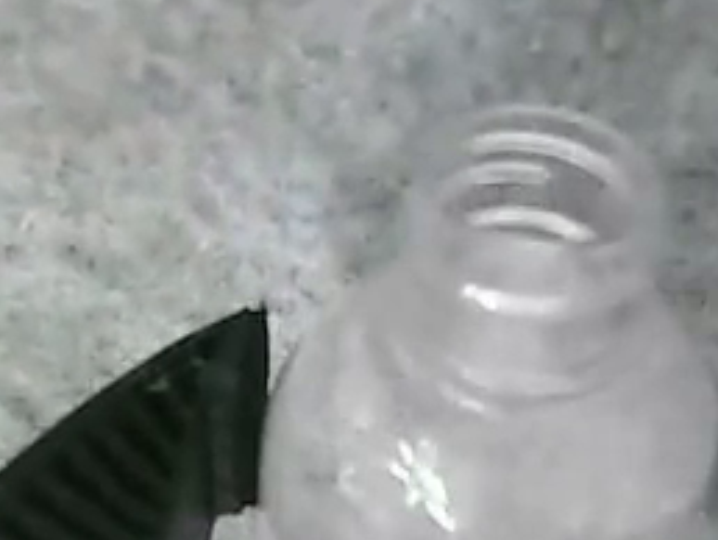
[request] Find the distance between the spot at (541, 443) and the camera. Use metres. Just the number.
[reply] 0.118
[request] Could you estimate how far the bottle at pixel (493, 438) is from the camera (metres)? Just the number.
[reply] 0.118
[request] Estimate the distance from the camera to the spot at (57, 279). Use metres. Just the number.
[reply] 0.140
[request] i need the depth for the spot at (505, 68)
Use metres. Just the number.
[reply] 0.109
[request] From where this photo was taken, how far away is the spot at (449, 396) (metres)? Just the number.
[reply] 0.119
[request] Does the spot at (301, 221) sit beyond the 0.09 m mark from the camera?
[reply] Yes
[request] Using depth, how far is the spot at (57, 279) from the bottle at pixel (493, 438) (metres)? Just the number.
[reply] 0.053
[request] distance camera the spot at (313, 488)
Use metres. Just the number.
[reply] 0.122
